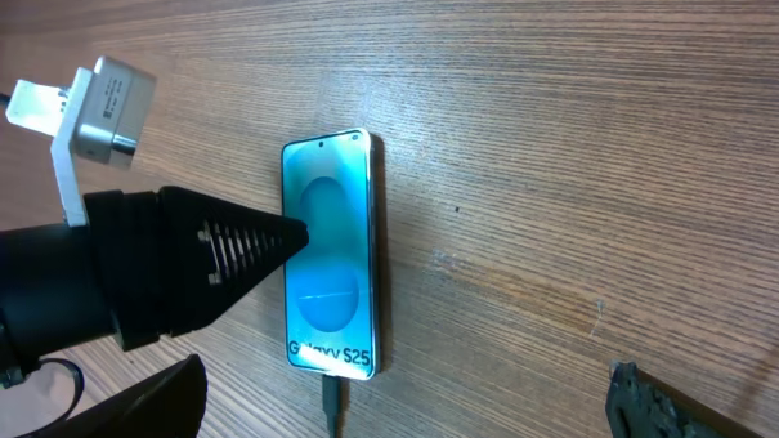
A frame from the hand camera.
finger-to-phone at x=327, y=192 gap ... 17.2 cm.
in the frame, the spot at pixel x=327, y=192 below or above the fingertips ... Above.
